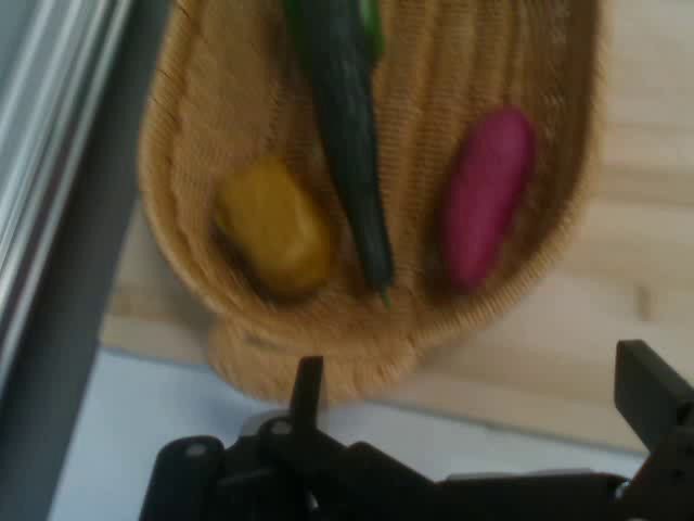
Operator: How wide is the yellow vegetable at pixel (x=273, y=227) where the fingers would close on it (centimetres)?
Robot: 5.4 centimetres
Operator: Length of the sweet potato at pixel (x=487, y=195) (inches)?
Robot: 4.1 inches
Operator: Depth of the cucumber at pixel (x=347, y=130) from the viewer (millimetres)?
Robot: 361 millimetres
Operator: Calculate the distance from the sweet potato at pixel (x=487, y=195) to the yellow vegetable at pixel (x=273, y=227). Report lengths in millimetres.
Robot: 121 millimetres
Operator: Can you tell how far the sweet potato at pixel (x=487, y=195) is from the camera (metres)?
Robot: 0.361 metres
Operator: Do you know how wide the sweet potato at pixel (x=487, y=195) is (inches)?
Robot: 1.6 inches
